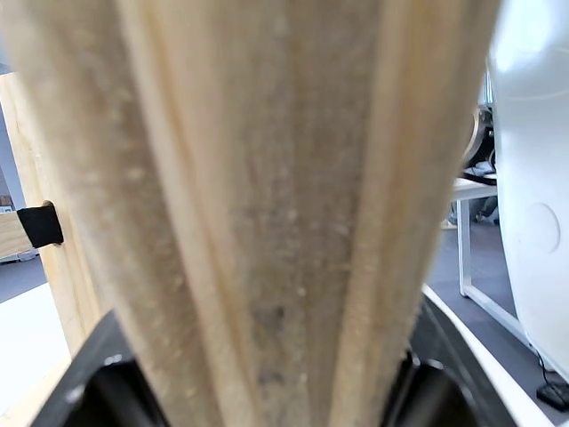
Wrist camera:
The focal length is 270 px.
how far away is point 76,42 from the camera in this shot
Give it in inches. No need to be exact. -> It's roughly 2 inches from the lens.
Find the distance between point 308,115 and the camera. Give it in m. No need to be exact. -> About 0.05 meters.
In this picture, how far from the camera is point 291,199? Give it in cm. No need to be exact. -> Roughly 5 centimeters.
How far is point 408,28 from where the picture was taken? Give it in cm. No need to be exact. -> Depth: 5 centimeters.
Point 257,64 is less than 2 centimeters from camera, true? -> Nope.
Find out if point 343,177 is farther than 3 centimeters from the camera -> Yep.
